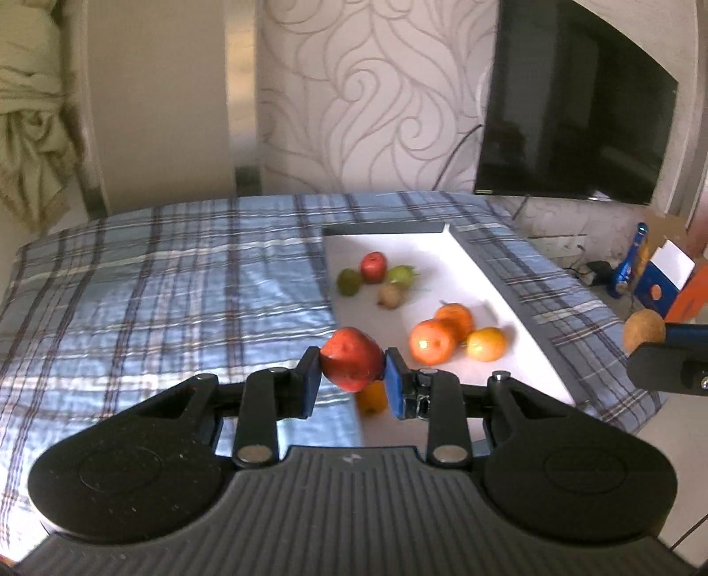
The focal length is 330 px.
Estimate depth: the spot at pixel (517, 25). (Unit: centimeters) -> 46.1
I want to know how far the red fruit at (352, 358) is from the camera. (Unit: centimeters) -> 14.0
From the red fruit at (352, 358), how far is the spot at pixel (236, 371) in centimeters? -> 17.1
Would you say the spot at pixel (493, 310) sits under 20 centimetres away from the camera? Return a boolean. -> False
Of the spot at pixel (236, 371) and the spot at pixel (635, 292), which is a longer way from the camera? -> spot at pixel (635, 292)
